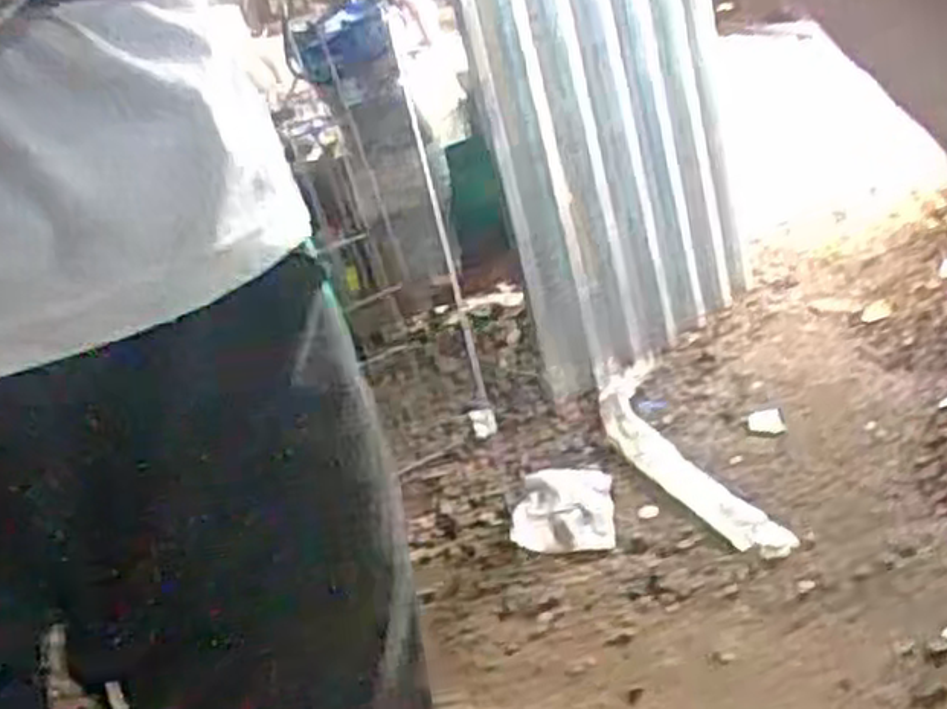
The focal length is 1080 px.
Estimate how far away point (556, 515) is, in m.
1.704
